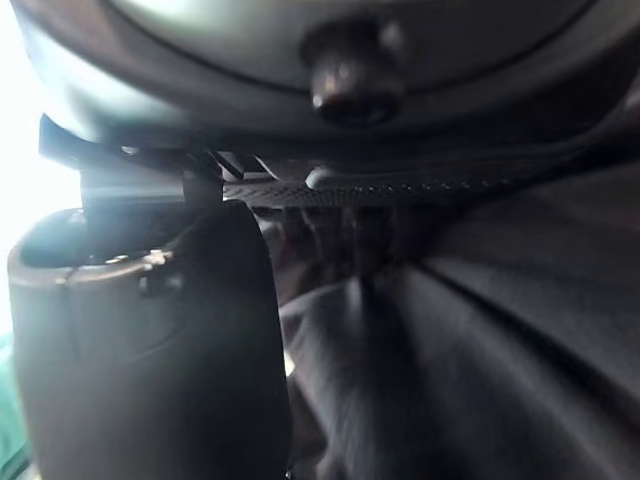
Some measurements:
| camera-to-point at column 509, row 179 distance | 7.7 cm |
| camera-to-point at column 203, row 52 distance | 4.7 cm |
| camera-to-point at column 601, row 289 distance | 7.1 cm |
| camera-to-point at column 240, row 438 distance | 6.3 cm |
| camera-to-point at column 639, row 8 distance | 4.2 cm |
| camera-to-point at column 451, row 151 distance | 6.4 cm |
